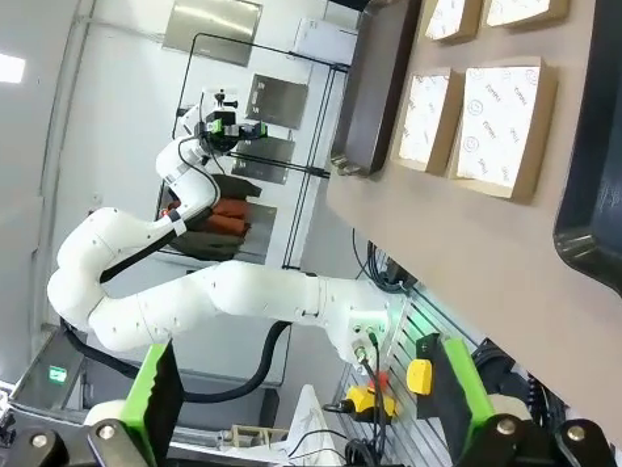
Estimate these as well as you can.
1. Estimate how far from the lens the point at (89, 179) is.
4.07 m
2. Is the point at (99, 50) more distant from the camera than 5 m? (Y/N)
N
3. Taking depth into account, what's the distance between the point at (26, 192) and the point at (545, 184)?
3.85 m
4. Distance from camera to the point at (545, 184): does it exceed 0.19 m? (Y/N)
Y
